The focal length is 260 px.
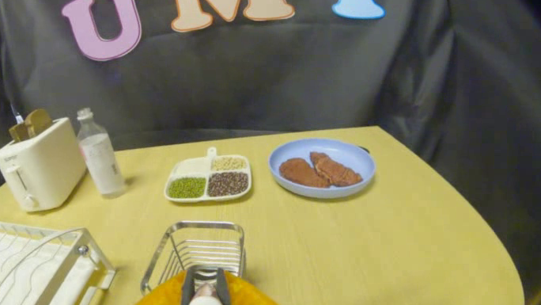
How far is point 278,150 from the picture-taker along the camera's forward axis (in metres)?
0.510

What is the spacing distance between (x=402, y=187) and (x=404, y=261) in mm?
172

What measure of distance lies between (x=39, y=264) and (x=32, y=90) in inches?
32.11

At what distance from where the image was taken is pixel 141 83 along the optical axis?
0.694m

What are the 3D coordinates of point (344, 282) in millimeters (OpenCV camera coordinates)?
(97, 169, 262)

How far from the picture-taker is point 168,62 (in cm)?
67.2

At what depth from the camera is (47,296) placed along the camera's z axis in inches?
5.42

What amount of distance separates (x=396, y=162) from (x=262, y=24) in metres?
0.515

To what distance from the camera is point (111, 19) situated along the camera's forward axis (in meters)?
0.590

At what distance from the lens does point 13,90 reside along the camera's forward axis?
23.53 inches

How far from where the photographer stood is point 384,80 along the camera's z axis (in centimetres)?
65.9

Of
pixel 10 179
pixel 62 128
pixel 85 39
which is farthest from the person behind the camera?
pixel 85 39

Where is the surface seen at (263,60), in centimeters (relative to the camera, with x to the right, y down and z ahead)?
(-0.7, -29.0, 67.8)

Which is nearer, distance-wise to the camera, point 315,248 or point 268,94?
point 315,248

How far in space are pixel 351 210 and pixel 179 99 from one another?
0.594m

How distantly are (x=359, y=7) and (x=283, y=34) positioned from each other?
258 millimetres

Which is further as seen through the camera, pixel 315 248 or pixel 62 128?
pixel 62 128

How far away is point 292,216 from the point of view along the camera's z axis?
37.1cm

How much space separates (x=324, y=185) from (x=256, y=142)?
0.236 metres

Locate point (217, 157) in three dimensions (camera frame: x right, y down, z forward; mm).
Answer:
(-108, 11, 527)

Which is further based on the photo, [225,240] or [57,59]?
[57,59]

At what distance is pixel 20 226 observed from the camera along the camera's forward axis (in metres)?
0.219

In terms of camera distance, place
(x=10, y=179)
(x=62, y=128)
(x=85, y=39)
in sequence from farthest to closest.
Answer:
1. (x=85, y=39)
2. (x=62, y=128)
3. (x=10, y=179)
